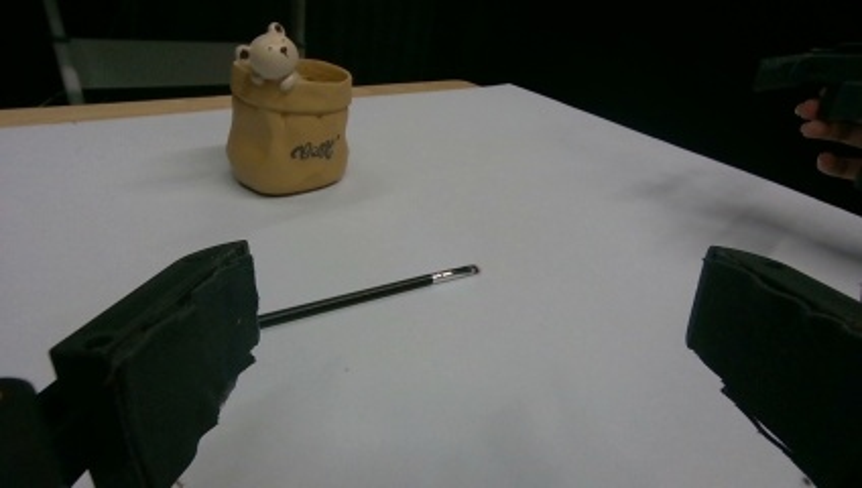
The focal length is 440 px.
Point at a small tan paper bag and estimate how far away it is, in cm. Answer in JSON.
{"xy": [289, 149], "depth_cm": 28.6}
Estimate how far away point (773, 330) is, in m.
0.063
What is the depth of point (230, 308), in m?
0.081
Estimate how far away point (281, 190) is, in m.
0.299
